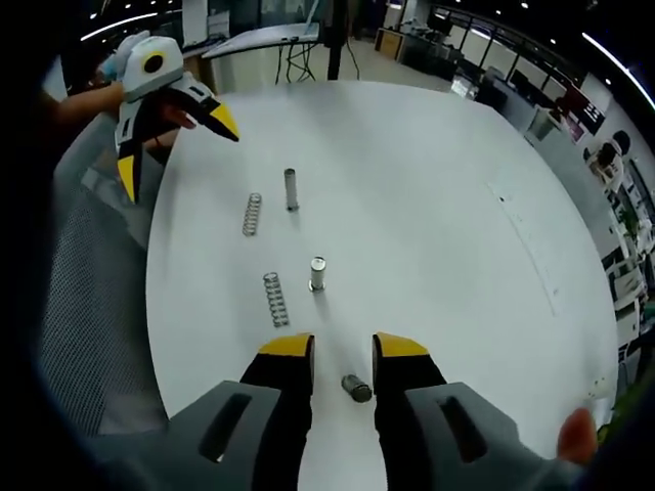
What distance separates pixel (x=398, y=301) from the camera? [millimetres] A rough figure will do.
=> About 213 mm
What distance separates pixel (x=202, y=165) from the camera? [millimetres] A rough figure will do.
=> About 281 mm
What distance separates pixel (x=323, y=118) from the camera? [millimetres] A rough figure will do.
=> About 370 mm
What distance separates pixel (x=246, y=182) from the camera? [millimetres] A rough figure will do.
=> About 269 mm
